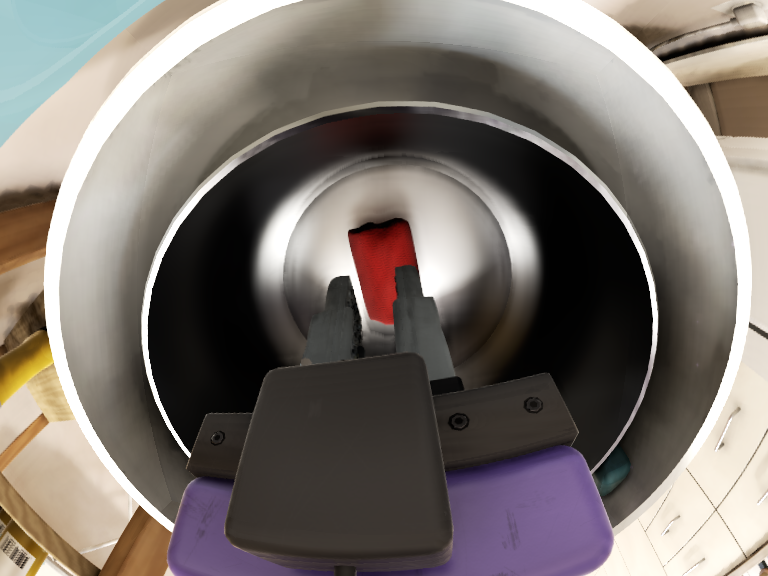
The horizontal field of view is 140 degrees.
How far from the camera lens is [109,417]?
0.111m

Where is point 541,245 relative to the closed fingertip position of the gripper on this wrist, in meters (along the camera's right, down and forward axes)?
(0.121, -0.035, 0.055)

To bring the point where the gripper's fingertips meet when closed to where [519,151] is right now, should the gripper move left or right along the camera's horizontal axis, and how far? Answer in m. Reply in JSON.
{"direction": "right", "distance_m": 0.054}

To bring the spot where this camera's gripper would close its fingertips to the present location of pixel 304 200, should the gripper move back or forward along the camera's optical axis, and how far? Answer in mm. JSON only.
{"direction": "forward", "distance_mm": 102}

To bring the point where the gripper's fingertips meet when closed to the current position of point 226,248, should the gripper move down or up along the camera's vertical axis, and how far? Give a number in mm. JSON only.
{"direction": "up", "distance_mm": 26}

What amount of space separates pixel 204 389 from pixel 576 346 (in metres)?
0.251

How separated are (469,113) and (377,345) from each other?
28.7cm

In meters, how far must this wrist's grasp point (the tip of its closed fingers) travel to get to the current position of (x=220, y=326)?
0.117

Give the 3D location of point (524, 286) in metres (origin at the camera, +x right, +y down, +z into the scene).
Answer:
(0.134, -0.001, 0.281)

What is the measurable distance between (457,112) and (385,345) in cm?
28.6

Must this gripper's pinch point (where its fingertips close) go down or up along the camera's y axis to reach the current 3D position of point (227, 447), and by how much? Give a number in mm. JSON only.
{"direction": "down", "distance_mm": 37}

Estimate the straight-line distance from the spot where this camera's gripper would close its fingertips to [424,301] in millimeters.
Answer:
42

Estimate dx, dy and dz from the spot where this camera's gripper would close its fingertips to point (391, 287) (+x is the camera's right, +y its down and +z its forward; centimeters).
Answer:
(1.0, -0.4, 10.5)

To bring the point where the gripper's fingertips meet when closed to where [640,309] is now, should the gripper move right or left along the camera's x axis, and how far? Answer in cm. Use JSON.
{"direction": "right", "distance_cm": 12.5}

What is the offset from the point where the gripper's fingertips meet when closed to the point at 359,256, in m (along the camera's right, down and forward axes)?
(-0.017, -0.030, 0.107)

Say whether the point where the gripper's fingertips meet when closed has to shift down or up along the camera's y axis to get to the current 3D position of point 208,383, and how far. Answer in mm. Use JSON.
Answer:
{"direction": "down", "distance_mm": 59}

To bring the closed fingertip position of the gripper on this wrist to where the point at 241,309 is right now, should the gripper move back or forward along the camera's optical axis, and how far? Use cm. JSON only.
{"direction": "forward", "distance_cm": 6.9}

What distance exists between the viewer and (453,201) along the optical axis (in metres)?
0.290

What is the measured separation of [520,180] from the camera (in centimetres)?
14.8

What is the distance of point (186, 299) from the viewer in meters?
0.144
